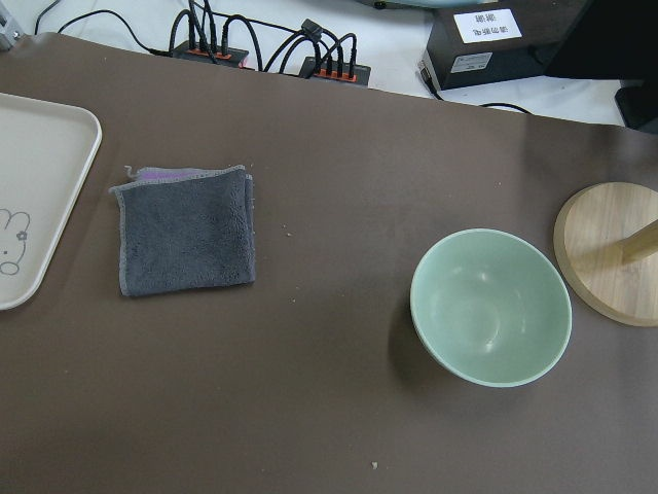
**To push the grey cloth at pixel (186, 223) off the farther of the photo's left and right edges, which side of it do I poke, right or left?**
left

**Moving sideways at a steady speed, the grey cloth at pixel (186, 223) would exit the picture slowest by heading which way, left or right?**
right

